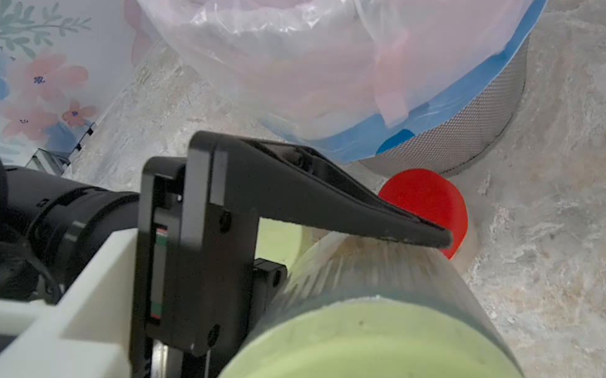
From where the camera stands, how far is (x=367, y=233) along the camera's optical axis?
0.134 m

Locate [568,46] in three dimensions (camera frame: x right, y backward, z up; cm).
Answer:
(27.1, -39.7, 13.7)

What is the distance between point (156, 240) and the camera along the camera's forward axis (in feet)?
0.479

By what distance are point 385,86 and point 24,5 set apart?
602mm

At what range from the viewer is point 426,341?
6.0cm

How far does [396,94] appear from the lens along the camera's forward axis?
0.221 meters

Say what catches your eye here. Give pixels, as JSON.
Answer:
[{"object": "bag-lined bin", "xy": [481, 122]}]

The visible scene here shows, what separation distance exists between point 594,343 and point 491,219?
0.140 m

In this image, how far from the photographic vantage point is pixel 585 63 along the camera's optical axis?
0.383 meters

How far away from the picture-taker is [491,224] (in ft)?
1.269

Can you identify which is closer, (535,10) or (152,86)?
(535,10)

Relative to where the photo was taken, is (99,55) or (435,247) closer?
(435,247)

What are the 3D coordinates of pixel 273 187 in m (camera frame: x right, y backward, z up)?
(-0.008, -0.135, 0.000)

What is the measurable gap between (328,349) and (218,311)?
0.097m

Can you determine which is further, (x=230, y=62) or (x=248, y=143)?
(x=230, y=62)

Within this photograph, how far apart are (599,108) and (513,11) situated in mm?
225

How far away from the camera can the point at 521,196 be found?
380 millimetres

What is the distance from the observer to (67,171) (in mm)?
708
